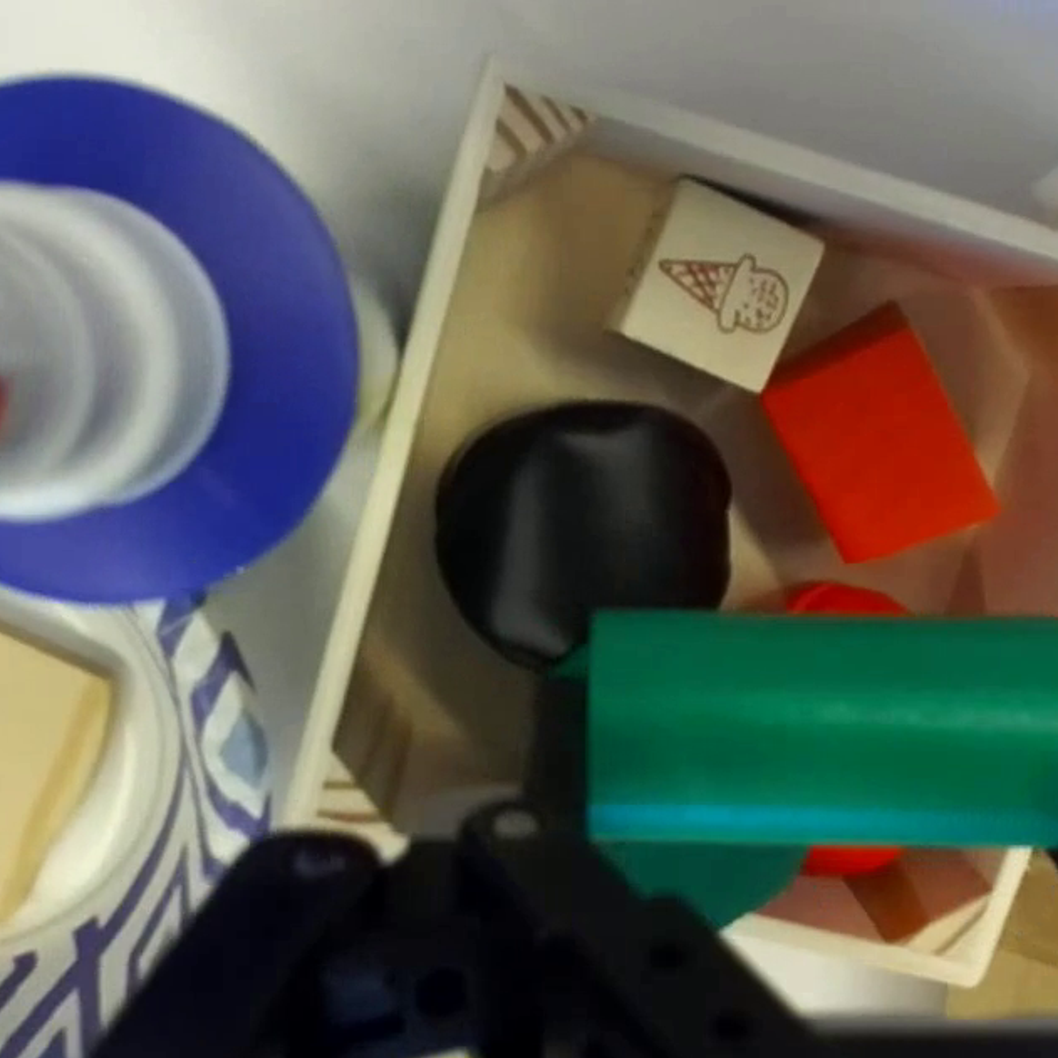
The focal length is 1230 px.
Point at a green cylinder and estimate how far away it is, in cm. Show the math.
Position in the image: (792, 731)
Edge pixels: (841, 843), (844, 617)
Size in pixels = sqrt((844 - 841)^2 + (843 - 617)^2) = 226 px
True size: about 2.8 cm
Depth = focal length * true size / size in pixels = 1230 * 2.8 / 226 = 15.2 cm
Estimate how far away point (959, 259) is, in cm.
23.8
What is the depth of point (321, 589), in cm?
26.9
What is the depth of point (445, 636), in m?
0.27
